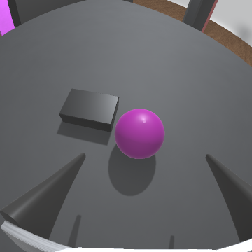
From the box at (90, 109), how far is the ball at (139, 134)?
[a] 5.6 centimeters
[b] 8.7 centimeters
b
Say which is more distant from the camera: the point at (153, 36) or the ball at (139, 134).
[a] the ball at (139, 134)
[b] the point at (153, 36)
b
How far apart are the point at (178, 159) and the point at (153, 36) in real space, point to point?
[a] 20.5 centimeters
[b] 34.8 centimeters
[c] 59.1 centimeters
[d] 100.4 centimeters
b
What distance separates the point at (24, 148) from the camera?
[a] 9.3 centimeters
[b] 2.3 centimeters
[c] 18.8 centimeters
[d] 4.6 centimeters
c
